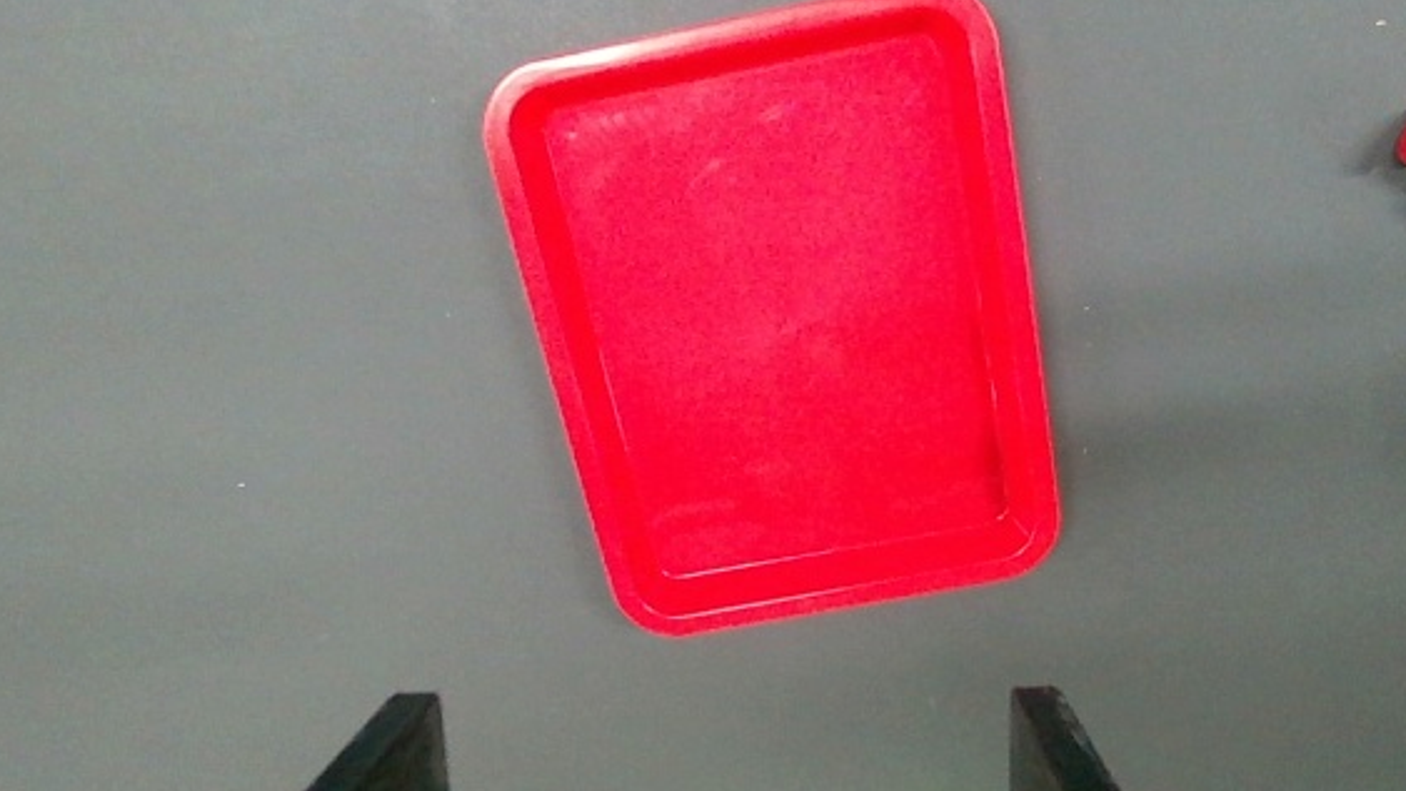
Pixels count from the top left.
(1) Estimate the tray's real width, not how big it looks in the image. (in centimetres)
Solution: 26.6 centimetres
(2) Compute the depth of the tray in camera coordinates. (in centimetres)
Solution: 53.2 centimetres
